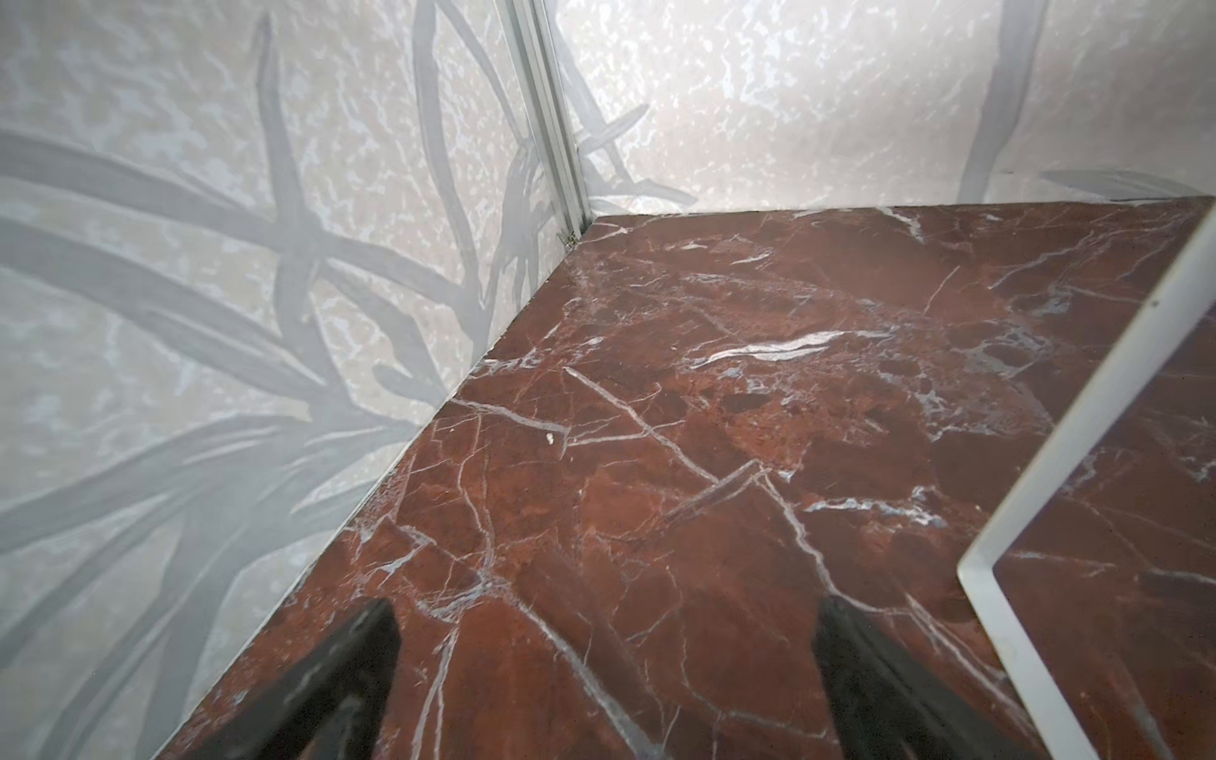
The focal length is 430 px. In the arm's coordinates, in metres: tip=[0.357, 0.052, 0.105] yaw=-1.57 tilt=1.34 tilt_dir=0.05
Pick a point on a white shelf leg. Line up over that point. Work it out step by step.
White shelf leg: at (1078, 447)
Spot straight below the gripper: (656, 740)
Gap right in the image ≈ 0.130 m
Gap up in the image ≈ 0.038 m
Image right, in the arm's axes = (cos(yaw), sin(yaw)) = (cos(-1.57), sin(-1.57)) = (0.001, -1.000)
Image up, in the arm's axes = (-sin(yaw), cos(yaw)) = (1.000, 0.001)
Move = gap right × image right + gap up × image up = 0.130 × (0.001, -1.000) + 0.038 × (1.000, 0.001) = (0.038, -0.130) m
New position = tip + move = (0.357, 0.052) + (0.038, -0.130) = (0.395, -0.078) m
Length of the move = √(0.038² + (-0.130)²) = 0.135 m
Lined up already (within 0.02 m)? 0.135 ≥ 0.02, so no
